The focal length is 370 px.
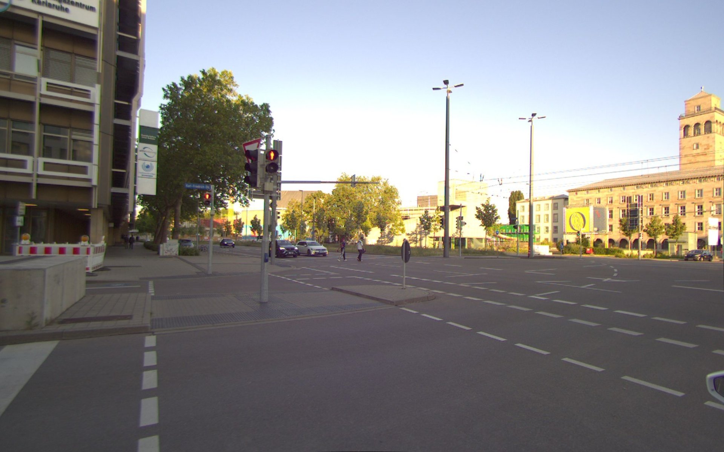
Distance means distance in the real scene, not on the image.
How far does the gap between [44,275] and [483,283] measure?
10643 millimetres

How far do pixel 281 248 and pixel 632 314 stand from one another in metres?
29.0

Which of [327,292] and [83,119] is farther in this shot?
[83,119]

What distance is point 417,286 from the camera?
33.0ft

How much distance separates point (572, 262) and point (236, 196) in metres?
37.3

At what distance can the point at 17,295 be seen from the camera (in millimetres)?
4796

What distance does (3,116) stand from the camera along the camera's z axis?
19210 millimetres

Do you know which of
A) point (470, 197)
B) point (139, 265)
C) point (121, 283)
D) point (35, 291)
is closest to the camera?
point (35, 291)

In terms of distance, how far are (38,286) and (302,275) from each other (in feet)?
30.6

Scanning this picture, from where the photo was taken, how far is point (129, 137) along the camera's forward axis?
2267cm

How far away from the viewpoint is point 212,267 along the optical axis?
17089mm

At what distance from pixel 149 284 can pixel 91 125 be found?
13.1 m

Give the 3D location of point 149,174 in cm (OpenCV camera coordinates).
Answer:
(-1352, -330, 2331)

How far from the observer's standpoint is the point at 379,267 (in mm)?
18526

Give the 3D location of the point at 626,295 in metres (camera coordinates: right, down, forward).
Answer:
(6.73, 1.65, 9.53)

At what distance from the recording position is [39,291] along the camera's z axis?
4.91 m

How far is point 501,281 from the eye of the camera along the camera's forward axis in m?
12.3

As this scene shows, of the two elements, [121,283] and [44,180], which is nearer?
[121,283]

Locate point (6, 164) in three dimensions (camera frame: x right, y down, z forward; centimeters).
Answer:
(-1778, -308, 1846)

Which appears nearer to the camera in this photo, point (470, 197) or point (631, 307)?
point (631, 307)

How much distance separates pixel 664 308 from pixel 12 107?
28.2 metres

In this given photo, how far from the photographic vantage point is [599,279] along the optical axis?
1302 cm

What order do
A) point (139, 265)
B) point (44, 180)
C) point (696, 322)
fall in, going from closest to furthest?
point (696, 322) < point (139, 265) < point (44, 180)
